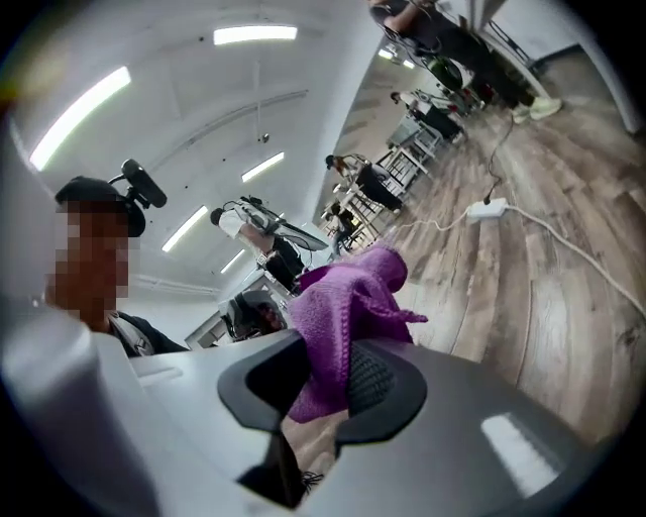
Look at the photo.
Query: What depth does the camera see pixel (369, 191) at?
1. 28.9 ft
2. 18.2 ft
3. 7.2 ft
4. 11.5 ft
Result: 3.
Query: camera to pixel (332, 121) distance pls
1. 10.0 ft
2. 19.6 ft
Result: 1.
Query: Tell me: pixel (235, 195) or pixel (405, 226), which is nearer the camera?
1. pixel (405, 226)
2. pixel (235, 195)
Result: 1.
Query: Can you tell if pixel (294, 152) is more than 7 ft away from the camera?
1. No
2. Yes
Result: 2.
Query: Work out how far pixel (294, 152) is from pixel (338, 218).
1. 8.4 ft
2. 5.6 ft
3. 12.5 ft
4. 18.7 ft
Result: 1.
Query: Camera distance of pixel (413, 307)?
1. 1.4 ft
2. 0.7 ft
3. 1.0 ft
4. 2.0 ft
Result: 4.
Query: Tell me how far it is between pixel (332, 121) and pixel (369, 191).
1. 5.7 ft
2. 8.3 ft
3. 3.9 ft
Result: 2.
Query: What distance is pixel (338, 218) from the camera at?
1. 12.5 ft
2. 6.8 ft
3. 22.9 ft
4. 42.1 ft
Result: 1.
